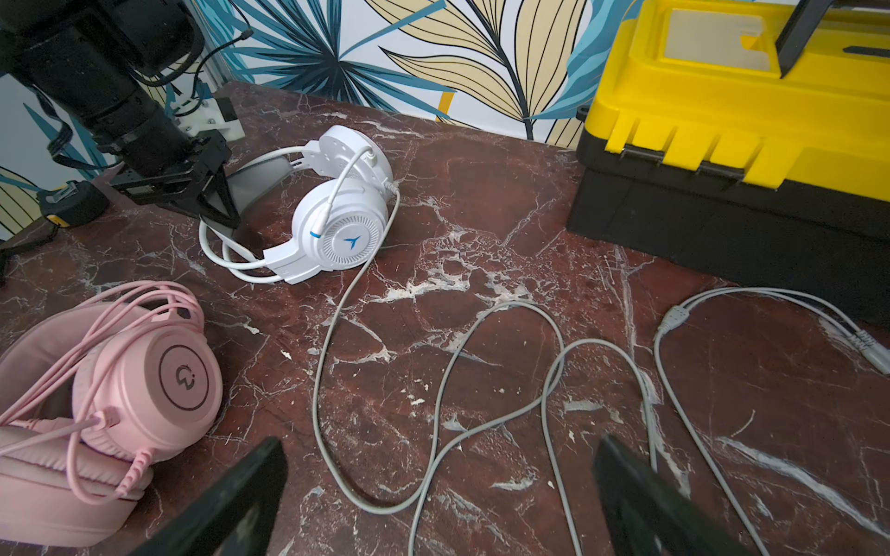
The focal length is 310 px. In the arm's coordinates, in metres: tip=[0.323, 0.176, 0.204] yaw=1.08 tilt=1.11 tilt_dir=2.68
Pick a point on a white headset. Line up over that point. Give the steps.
White headset: at (337, 226)
Spot straight below the gripper: (444, 494)
Offset right in the image: about -0.099 m
Offset up in the image: about 0.200 m
Image right, in the arm's axes = (cos(yaw), sin(yaw)) = (cos(1.08), sin(1.08)) = (0.471, 0.882)
Image up, in the arm's axes = (-sin(yaw), cos(yaw)) = (-0.882, 0.471)
Move = offset right * image right + offset up * image up = -0.099 * (0.471, 0.882) + 0.200 * (-0.882, 0.471) = (-0.223, 0.007) m
New position = tip + move = (0.323, 0.176) + (-0.223, 0.007) = (0.100, 0.183) m
Distance to move = sqrt((-0.223)^2 + 0.007^2) = 0.223 m
Already lined up (within 0.02 m)? 0.223 >= 0.02, so no
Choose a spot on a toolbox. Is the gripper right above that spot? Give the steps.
Toolbox: at (722, 121)
Spot straight below the gripper: (444, 494)
Offset right in the image: about 0.208 m
Offset up in the image: about 0.199 m
Image right, in the arm's axes = (cos(yaw), sin(yaw)) = (cos(1.08), sin(1.08)) = (0.471, 0.882)
Image up, in the arm's axes = (-sin(yaw), cos(yaw)) = (-0.882, 0.471)
Move = offset right * image right + offset up * image up = 0.208 * (0.471, 0.882) + 0.199 * (-0.882, 0.471) = (-0.078, 0.277) m
New position = tip + move = (0.323, 0.176) + (-0.078, 0.277) = (0.245, 0.453) m
Distance to move = sqrt((-0.078)^2 + 0.277^2) = 0.288 m
Lined up (within 0.02 m)? 0.288 >= 0.02, so no
